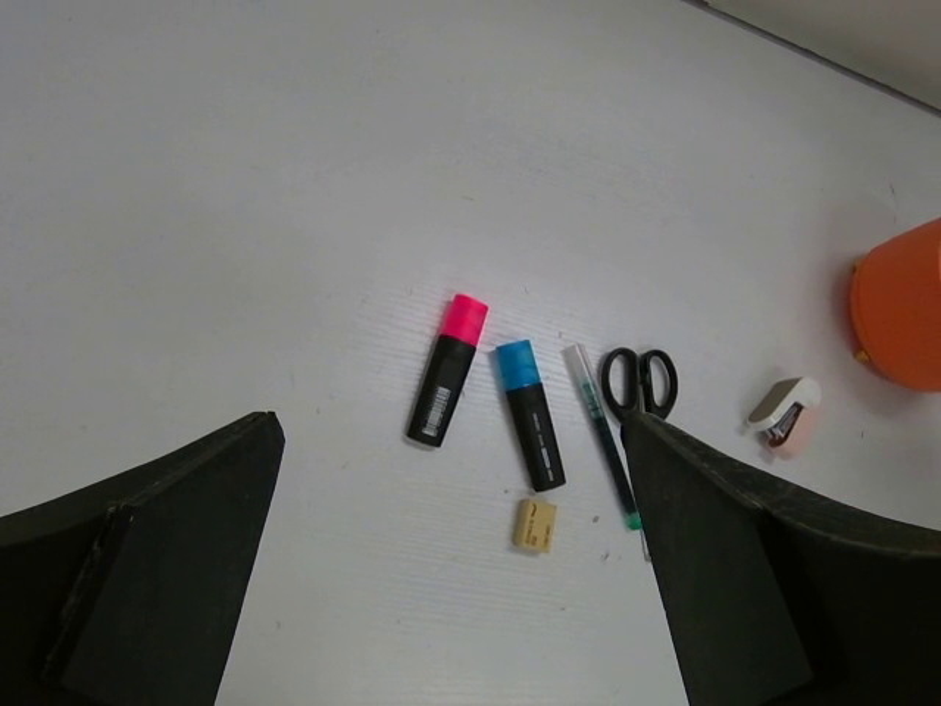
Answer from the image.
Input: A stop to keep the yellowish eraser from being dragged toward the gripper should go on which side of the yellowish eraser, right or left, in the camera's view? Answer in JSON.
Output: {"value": "left"}
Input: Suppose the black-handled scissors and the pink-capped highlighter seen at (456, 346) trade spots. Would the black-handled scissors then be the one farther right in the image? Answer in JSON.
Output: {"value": "no"}
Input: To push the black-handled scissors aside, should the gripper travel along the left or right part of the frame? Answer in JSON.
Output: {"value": "right"}
